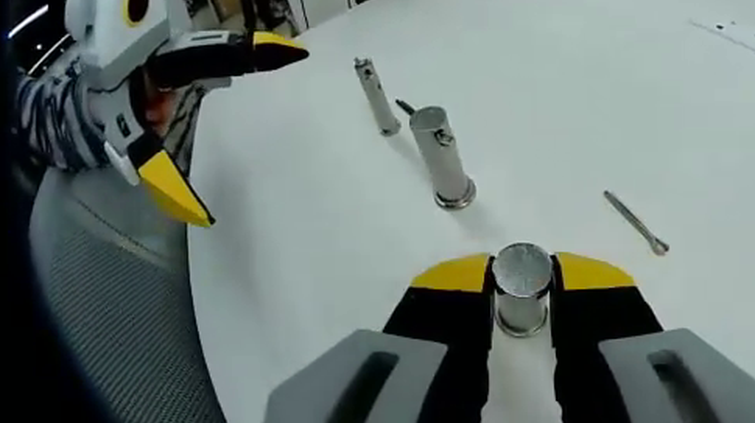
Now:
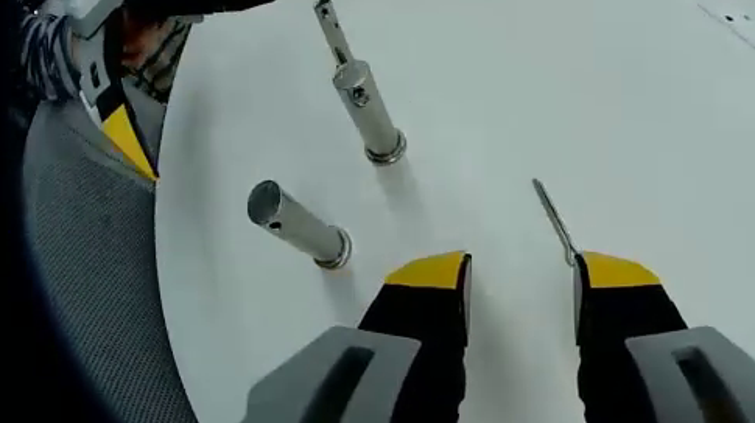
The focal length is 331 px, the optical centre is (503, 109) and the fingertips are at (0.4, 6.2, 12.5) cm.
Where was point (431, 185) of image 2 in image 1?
[511, 221]
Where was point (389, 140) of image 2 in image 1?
[460, 186]
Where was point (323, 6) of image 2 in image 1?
[365, 67]
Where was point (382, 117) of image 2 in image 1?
[453, 162]
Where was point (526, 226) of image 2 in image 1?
[604, 234]
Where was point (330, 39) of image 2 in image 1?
[373, 100]
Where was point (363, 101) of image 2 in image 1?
[447, 141]
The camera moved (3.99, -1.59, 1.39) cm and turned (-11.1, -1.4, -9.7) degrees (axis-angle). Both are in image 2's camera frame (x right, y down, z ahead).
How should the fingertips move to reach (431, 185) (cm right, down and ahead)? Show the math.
Match in image 1: (511, 221)
Lens distortion: small
Corrected for the turn = (511, 221) rotated by (11.1, 1.4, 9.7) degrees = (506, 154)
Disparity in x = 506 − 431 = 75 px
Pixels from centre = 506 − 503 = 3 px
Depth = (focal length × move right − pixels from centre × move ahead) ÷ disparity = (331 × 3.99 − 3 × 1.39) ÷ 75 = (1320.69 − 4.17) ÷ 75 = 1316.52 ÷ 75 = 17.6 cm
Right of the camera ≈ -4.0 cm
Down from the camera ≈ 4.2 cm
From the fingertips = (right, down, depth) − fingertips = (-4.0, 4.2, 17.6) − (0.4, 6.2, 12.5) = (-4.4, -2.0, 5.1) cm
Between the fingers? no
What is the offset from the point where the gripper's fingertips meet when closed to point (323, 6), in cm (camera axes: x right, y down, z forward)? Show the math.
Match in image 1: (365, 67)
Lens distortion: too large to triangulate
Depth by eye ≈ 18.7 cm
Right of the camera ≈ -11.9 cm
Down from the camera ≈ -6.8 cm
From the fingertips = (right, down, depth) − fingertips = (-11.9, -6.8, 18.7) − (0.4, 6.2, 12.5) = (-12.3, -13.0, 6.2) cm
Between the fingers? no
